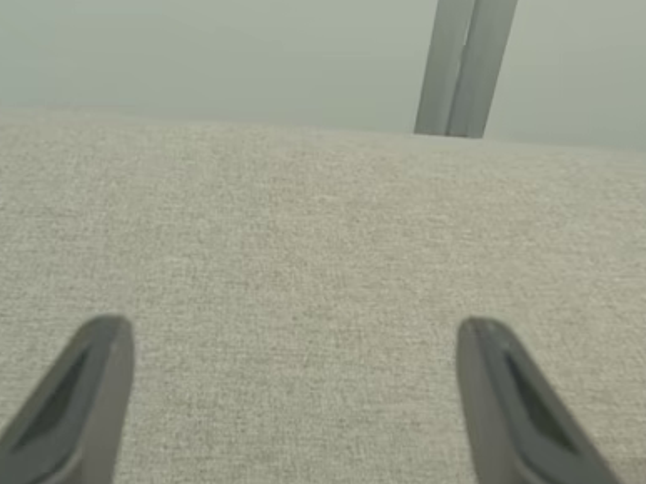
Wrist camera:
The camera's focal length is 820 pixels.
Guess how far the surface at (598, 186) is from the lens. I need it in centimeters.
44.4
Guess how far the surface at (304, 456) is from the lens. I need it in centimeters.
24.5
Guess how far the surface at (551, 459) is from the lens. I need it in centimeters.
8.3
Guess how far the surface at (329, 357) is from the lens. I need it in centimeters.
28.5
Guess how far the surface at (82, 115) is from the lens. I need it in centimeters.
46.6
